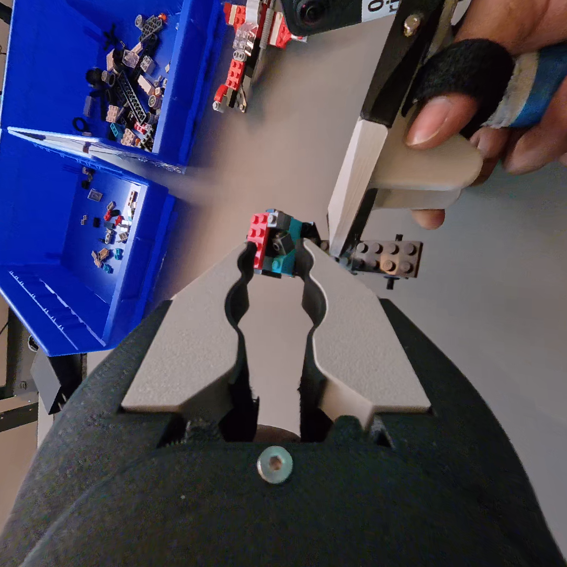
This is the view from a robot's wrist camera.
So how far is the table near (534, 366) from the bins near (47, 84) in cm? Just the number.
65.2
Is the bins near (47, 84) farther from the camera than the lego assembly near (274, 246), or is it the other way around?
bins
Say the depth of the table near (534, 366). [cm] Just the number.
18.4
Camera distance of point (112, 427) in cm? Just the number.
6.0
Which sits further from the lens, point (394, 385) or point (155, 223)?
point (155, 223)
